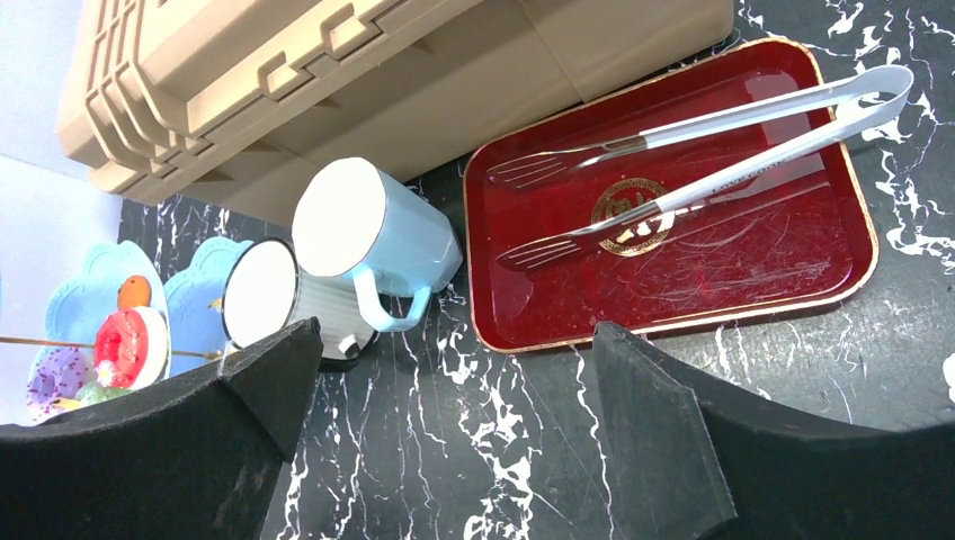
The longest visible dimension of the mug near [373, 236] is 11.6 centimeters.
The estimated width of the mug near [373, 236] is 7.3 centimeters.
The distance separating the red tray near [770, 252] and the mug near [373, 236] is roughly 23.6 centimeters.
